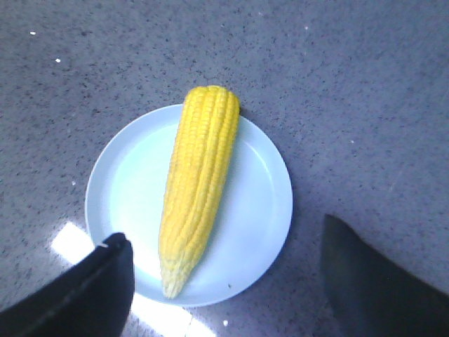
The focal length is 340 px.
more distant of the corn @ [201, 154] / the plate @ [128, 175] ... plate
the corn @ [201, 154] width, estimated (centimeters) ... 4.6
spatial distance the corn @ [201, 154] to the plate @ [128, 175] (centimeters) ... 8.9
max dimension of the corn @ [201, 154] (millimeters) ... 177
